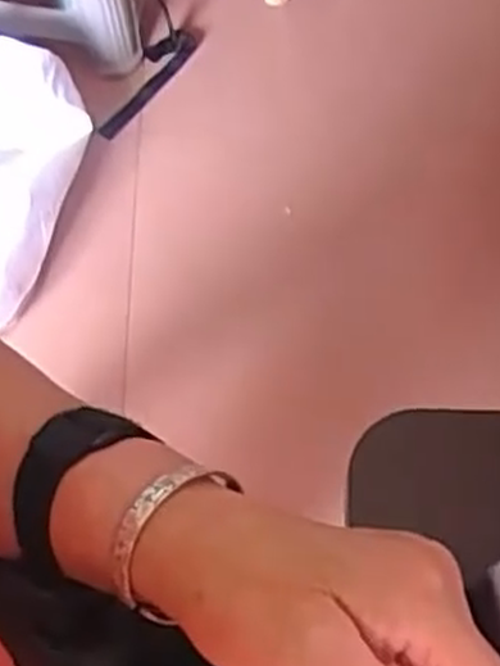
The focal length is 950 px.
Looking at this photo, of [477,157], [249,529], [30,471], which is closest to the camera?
[249,529]

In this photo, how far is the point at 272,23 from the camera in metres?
1.527

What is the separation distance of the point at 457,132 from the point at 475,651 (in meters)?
1.385

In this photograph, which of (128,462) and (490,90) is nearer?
(128,462)

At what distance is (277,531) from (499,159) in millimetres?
1356

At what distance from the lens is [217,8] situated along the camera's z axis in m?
1.509

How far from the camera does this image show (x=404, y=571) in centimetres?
28.1

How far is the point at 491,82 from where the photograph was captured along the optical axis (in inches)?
61.30

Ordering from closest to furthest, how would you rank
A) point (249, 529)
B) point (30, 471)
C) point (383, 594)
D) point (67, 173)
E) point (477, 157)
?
point (383, 594)
point (249, 529)
point (30, 471)
point (67, 173)
point (477, 157)

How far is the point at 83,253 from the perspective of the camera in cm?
142.2

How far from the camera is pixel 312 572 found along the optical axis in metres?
0.281

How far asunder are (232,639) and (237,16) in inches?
54.29

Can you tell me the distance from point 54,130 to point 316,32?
54.2 centimetres

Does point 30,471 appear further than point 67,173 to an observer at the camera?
No

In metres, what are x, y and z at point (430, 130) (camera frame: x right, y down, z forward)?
(0.299, -0.337, 1.567)

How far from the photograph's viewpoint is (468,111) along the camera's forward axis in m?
1.566

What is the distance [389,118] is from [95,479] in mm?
1352

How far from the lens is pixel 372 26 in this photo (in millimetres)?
1564

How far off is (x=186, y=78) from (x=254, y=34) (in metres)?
0.137

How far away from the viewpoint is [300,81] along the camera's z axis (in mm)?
1569

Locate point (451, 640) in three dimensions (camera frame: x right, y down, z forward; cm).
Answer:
(5.8, 8.8, 27.1)

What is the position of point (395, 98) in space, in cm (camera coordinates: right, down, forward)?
(24.4, -39.3, 157.9)

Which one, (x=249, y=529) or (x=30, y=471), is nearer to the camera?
(x=249, y=529)
